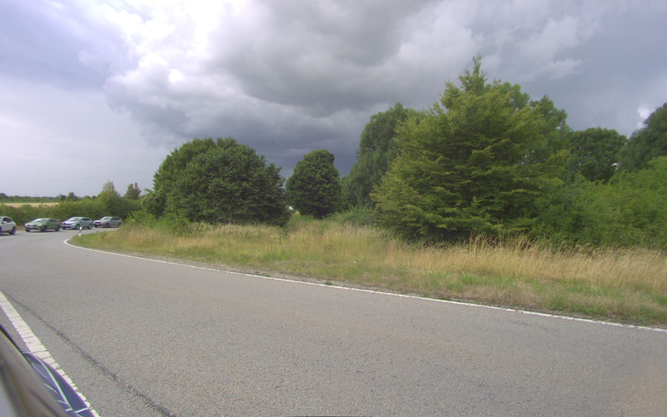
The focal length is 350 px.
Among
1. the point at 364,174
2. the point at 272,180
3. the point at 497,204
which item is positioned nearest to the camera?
the point at 497,204

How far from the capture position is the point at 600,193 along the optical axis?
40.1 ft

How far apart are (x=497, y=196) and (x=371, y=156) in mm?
13506

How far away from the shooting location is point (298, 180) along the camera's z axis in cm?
4892

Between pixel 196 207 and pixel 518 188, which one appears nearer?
pixel 518 188

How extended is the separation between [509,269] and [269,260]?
6.69 m

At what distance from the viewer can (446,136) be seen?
1247 centimetres

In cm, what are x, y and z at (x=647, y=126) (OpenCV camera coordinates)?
(2328, -574, 2526)

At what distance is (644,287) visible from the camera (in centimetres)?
610

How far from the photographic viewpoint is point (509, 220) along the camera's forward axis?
12.5 metres

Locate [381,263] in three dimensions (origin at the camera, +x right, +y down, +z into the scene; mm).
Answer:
(1544, 1574, 10034)

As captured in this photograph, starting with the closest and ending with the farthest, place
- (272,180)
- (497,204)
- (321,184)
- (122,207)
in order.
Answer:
(497,204) < (272,180) < (321,184) < (122,207)

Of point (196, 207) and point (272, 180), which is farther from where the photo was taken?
point (272, 180)

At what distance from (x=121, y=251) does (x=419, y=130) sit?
45.3 feet

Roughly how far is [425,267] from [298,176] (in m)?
41.1

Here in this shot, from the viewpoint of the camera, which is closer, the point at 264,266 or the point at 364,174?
the point at 264,266

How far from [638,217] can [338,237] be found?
1078cm

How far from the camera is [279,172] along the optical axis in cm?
2795

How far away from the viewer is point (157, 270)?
9.48 meters

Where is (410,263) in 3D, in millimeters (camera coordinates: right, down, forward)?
(2085, 1377, 8797)

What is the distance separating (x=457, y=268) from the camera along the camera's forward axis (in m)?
8.00

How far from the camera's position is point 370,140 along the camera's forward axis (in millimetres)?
25457

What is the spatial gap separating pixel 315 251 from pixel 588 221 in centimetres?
866
